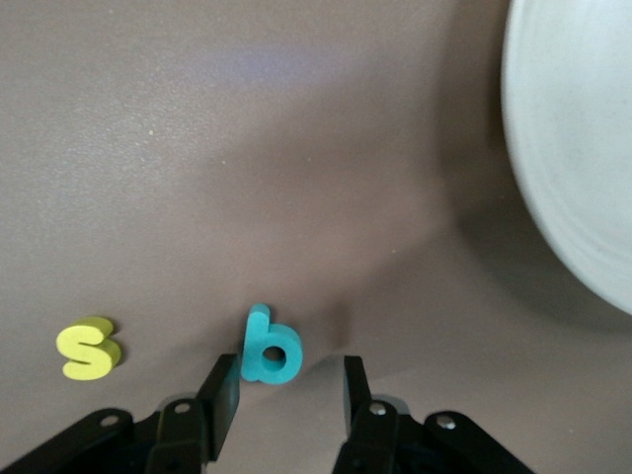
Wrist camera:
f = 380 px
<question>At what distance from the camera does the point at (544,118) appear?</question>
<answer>The point at (544,118) is at a depth of 0.138m.</answer>
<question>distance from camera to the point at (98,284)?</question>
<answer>The point at (98,284) has a depth from the camera of 0.152m.</answer>
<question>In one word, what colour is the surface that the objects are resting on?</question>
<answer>Brown</answer>
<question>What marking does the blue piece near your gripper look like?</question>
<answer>A lowercase letter b</answer>
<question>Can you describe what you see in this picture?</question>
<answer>A yellow letter S and a blue letter b lie on a brownish surface near the two black gripper fingers, with part of a round, pale object at the upper right.</answer>
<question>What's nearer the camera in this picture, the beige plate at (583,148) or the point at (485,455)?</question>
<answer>The beige plate at (583,148) and the point at (485,455) differ in depth, and the closer of them is the point at (485,455).</answer>
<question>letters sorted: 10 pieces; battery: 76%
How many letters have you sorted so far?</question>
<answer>I have sorted 10 pieces so far.</answer>
